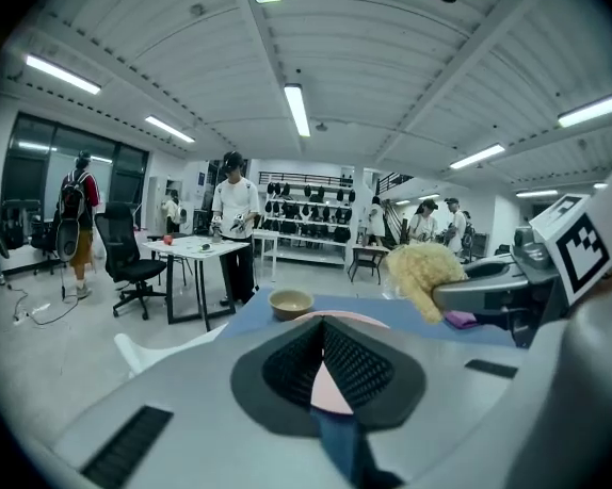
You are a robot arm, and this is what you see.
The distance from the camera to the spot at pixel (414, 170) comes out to 3.36 m.
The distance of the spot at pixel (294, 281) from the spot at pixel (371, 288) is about 1.32 m.
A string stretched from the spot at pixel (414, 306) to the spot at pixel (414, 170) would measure 4.30 m.
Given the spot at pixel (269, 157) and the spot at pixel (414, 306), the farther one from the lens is the spot at pixel (269, 157).
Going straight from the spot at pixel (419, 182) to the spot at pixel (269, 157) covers 4.61 m.
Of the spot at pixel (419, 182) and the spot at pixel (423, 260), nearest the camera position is the spot at pixel (423, 260).
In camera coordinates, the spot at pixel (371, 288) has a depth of 2.60 m.
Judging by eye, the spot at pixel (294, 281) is 2.62 m from the camera.
